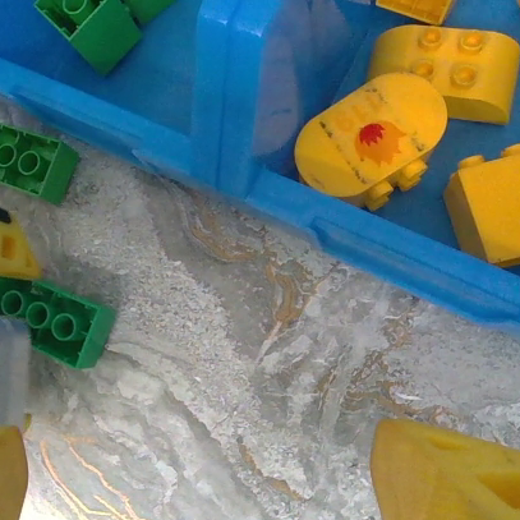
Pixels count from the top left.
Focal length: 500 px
In the photo, the yellow bricks at (447, 60) is found to the right of the gripper.
To point straight at the yellow bricks at (447, 60), the robot's hand shifts in its camera picture up.
The yellow bricks at (447, 60) lies at roughly 8 inches from the camera.
